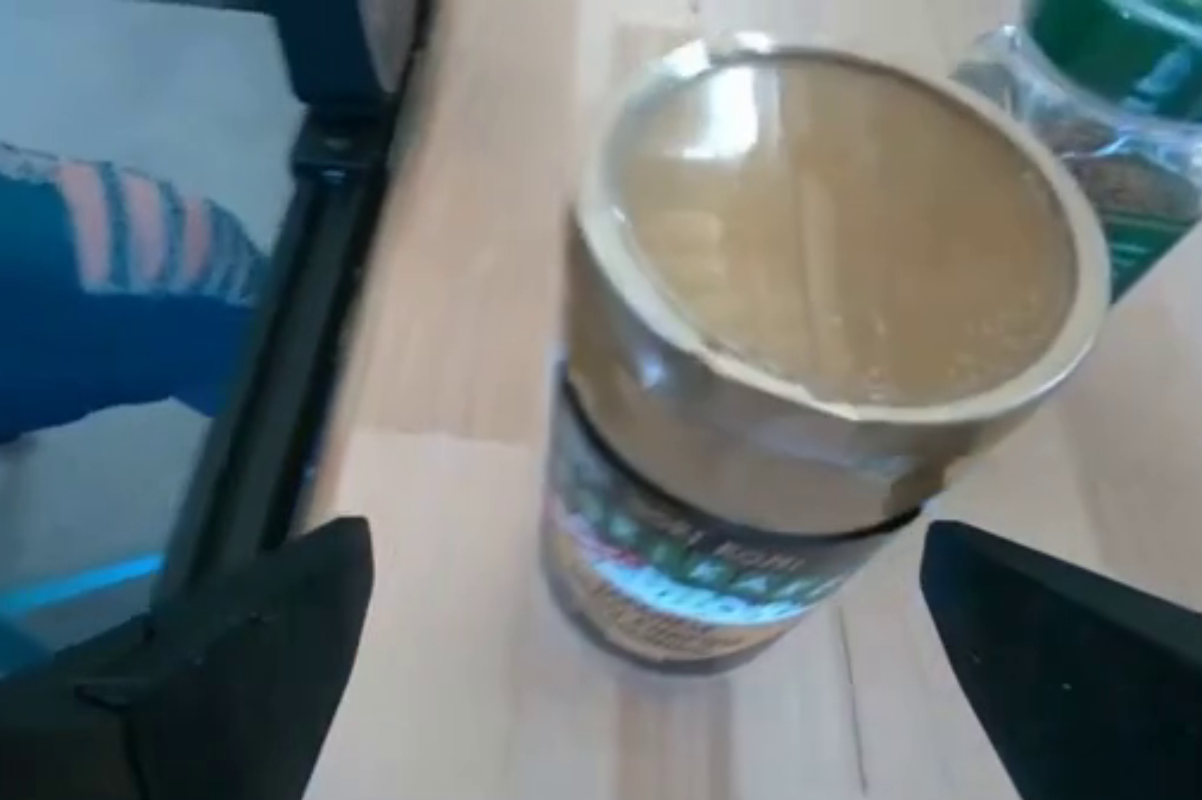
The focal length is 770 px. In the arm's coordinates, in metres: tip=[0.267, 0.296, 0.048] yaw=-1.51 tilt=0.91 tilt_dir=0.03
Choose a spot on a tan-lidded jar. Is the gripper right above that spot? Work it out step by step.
Tan-lidded jar: at (837, 300)
Where the gripper would land: (657, 554)
Gap right in the image ≈ 0.014 m
Gap up in the image ≈ 0.011 m
Image right, in the arm's axes = (cos(yaw), sin(yaw)) = (cos(-1.51), sin(-1.51)) = (0.061, -0.998)
Image up, in the arm's axes = (-sin(yaw), cos(yaw)) = (0.998, 0.061)
Move = gap right × image right + gap up × image up = 0.014 × (0.061, -0.998) + 0.011 × (0.998, 0.061) = (0.012, -0.013) m
New position = tip + move = (0.267, 0.296) + (0.012, -0.013) = (0.279, 0.283) m
Distance to move = √(0.012² + (-0.013)²) = 0.018 m
Lined up (within 0.02 m)? 0.018 < 0.02, so yes
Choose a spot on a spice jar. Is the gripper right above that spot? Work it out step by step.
Spice jar: at (1127, 74)
Where the gripper would land: (657, 554)
Gap right in the image ≈ 0.074 m
Gap up in the image ≈ 0.070 m
Image right, in the arm's axes = (cos(yaw), sin(yaw)) = (cos(-1.51), sin(-1.51)) = (0.061, -0.998)
Image up, in the arm's axes = (-sin(yaw), cos(yaw)) = (0.998, 0.061)
Move = gap right × image right + gap up × image up = 0.074 × (0.061, -0.998) + 0.070 × (0.998, 0.061) = (0.074, -0.070) m
New position = tip + move = (0.267, 0.296) + (0.074, -0.070) = (0.341, 0.226) m
Distance to move = √(0.074² + (-0.070)²) = 0.102 m
Lined up (within 0.02 m)? 0.102 ≥ 0.02, so no
